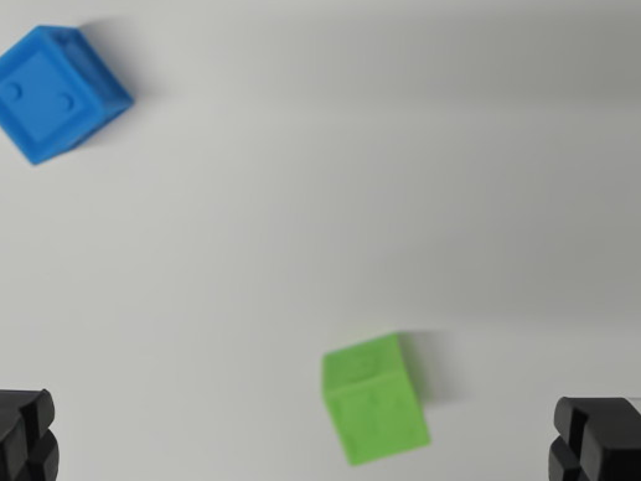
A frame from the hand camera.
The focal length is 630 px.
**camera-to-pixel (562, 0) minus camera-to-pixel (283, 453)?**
Depth difference is -3.5 inches.

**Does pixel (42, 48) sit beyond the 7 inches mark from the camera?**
Yes.

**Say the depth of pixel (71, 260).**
It's 16.5 inches away.

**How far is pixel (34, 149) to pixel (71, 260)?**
roughly 3.8 inches

